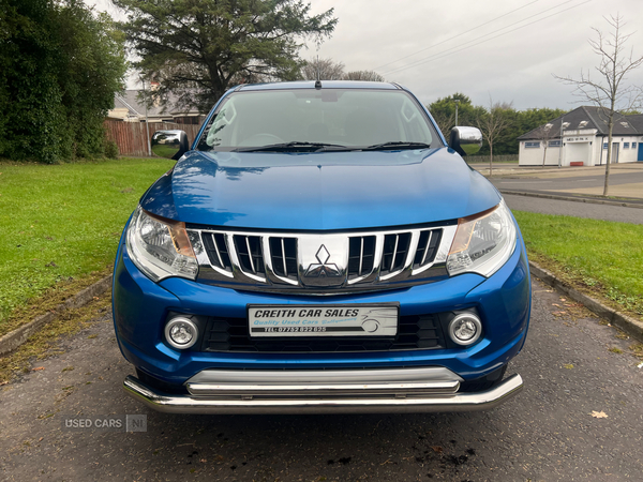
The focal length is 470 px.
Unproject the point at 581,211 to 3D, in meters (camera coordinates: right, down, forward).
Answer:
(6.71, -0.76, 12.23)

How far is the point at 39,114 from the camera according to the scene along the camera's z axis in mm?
15242

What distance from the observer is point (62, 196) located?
9562 millimetres

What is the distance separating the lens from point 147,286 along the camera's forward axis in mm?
1904

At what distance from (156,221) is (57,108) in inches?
672

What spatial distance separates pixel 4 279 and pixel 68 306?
2.68ft

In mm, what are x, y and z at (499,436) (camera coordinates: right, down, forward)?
(868, 952, 2303)

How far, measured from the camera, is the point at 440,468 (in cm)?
206

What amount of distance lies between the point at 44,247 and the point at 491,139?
3958 centimetres

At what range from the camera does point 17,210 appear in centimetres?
780

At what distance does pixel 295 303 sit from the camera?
180 cm

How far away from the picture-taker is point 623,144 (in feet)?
200

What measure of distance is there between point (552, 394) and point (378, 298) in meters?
1.57

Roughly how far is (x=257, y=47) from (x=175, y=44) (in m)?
5.44

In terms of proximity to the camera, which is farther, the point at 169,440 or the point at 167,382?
the point at 169,440

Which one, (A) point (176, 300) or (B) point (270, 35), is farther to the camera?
(B) point (270, 35)

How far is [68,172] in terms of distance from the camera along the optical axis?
13250mm

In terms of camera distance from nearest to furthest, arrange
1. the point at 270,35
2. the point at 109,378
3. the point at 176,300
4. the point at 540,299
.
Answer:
1. the point at 176,300
2. the point at 109,378
3. the point at 540,299
4. the point at 270,35

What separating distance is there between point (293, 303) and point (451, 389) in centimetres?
68

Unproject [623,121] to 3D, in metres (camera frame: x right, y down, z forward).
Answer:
(39.72, -15.73, 62.31)

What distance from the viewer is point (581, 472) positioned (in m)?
2.01

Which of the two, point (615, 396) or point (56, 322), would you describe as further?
point (56, 322)

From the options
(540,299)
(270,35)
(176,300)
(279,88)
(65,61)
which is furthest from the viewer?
(270,35)
